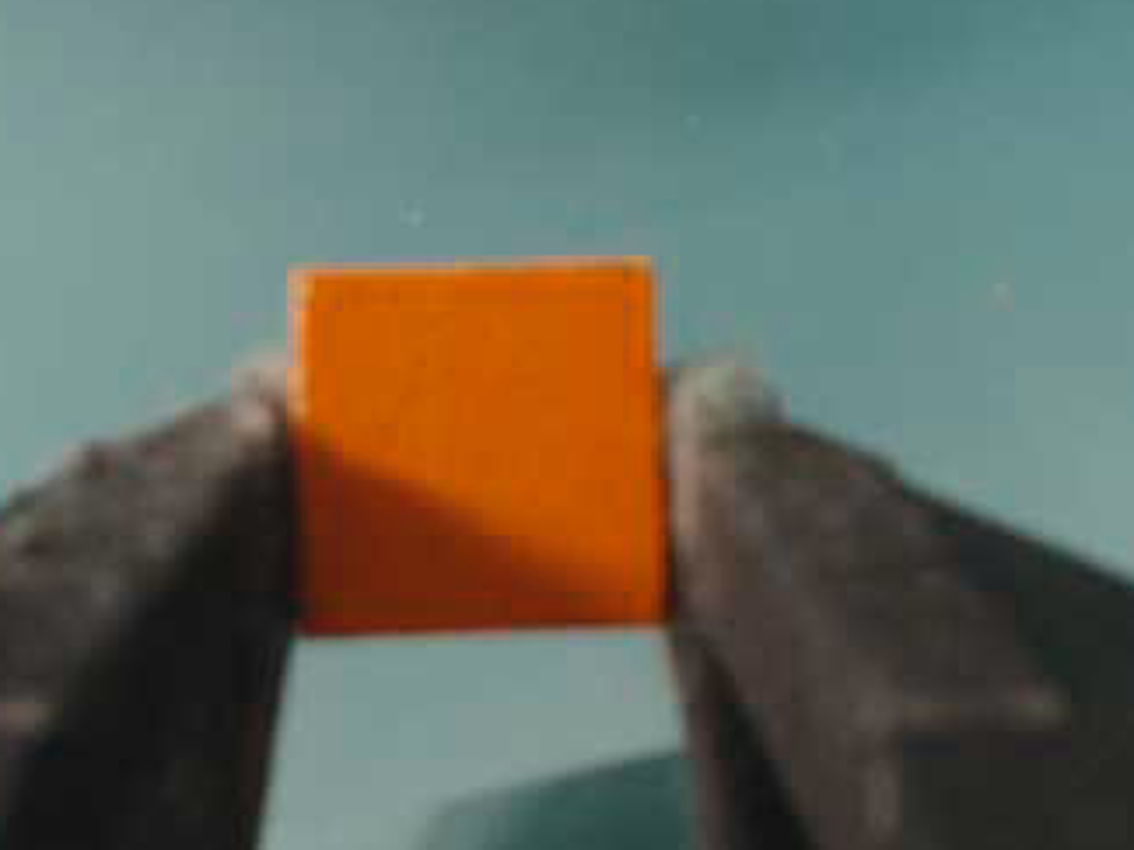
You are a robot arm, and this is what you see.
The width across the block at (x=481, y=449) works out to 23 mm.
